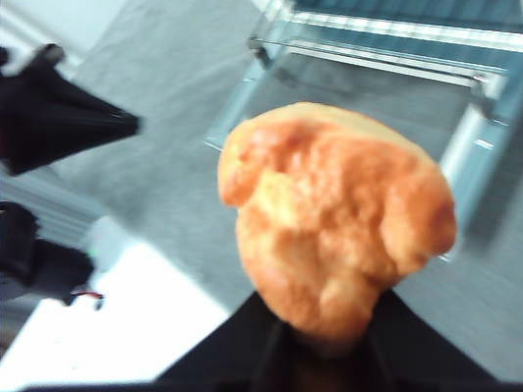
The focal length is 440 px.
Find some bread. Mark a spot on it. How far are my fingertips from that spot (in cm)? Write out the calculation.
Where the fingertips would meet: at (325, 261), depth ~ 12.3 cm
Bread: at (345, 204), depth ~ 8.4 cm
Forward = object depth - fingertip depth = 8.4 - 12.3 = -3.9 cm
Right of the fingertips ~ 0.4 cm
Down from the fingertips ~ -2.0 cm
Total distance = sqrt(forward**2 + right**2 + down**2) = sqrt((-3.9)**2 + 0.4**2 + (-2.0)**2) = 4.4 cm
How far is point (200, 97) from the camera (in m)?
0.585
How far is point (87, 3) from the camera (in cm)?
143.2
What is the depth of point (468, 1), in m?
0.408
